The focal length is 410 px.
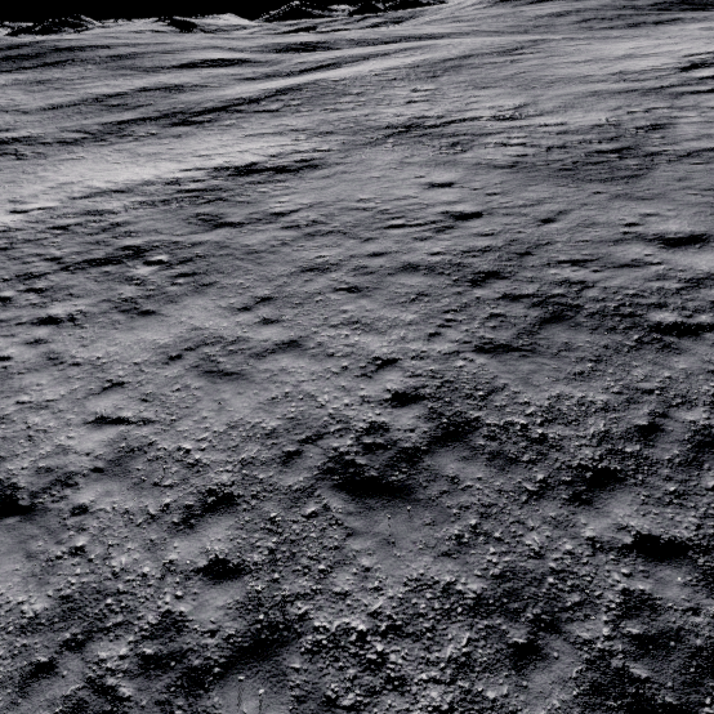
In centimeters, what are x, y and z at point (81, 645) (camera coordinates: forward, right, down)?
(495, -347, 364)

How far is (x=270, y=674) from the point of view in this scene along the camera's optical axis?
4.69 meters

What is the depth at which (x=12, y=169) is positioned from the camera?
24509mm

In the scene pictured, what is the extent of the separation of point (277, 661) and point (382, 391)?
456cm

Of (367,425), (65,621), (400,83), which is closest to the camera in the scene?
(65,621)

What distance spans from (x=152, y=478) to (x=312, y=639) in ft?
12.1

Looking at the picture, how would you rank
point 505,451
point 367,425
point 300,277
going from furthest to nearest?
point 300,277 > point 367,425 > point 505,451

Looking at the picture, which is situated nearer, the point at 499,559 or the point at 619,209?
the point at 499,559

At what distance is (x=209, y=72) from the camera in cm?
5255

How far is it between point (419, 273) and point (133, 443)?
7.85m

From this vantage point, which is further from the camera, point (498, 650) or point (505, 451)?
point (505, 451)

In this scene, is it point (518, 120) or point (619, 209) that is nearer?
point (619, 209)

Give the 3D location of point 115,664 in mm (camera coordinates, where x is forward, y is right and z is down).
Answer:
(4795, -2947, 3750)

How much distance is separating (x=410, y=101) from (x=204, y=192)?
16.3 m

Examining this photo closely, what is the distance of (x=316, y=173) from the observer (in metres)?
18.9

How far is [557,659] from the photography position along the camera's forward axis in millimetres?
4737

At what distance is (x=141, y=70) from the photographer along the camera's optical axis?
58609mm

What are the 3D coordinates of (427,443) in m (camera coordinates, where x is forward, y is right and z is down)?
(6.93, 1.17, 1.46)

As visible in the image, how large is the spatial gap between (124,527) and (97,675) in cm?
189

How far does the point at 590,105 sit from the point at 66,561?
26.9 m

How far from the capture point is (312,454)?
6919 millimetres

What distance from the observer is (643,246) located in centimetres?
1083

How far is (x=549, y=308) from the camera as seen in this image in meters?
9.43
